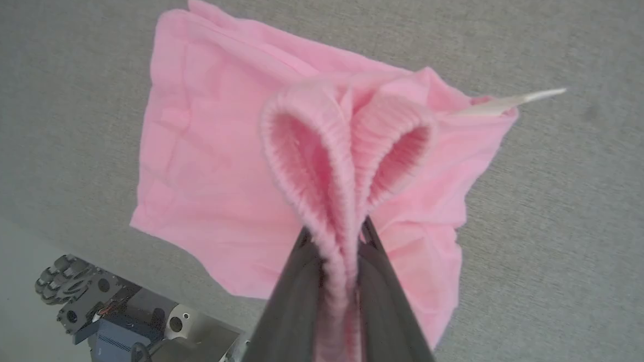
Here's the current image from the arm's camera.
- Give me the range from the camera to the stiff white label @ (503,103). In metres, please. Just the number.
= 0.159
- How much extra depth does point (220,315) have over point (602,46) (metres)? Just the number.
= 0.060
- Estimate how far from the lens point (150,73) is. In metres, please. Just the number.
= 0.190
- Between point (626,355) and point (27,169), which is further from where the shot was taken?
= point (27,169)
